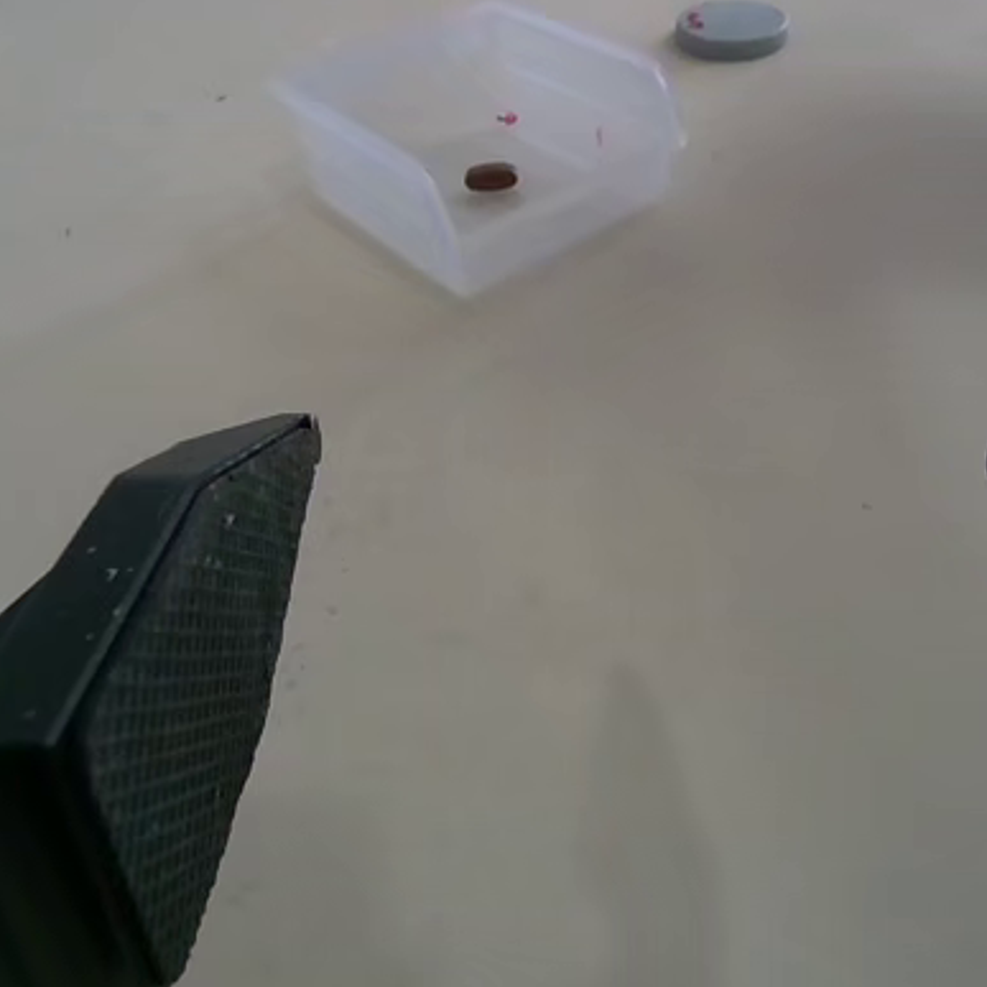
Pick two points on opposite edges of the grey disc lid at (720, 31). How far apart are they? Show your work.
Actual size ≈ 5.2 cm
Endpoints: (674, 31), (786, 31)
Size in pixels = 786 − 674 = 112 px
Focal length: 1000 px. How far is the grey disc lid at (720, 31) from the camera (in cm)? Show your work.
Distance from the camera = focal length × actual size / size in pixels = 1000 × 5.2 / 112 = 46.4 cm
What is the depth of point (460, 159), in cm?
39.7
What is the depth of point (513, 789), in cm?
20.2
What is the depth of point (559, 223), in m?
0.34
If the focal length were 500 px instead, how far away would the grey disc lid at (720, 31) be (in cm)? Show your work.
Distance from the camera = focal length × actual size / size in pixels = 500 × 5.2 / 112 = 23.2 cm
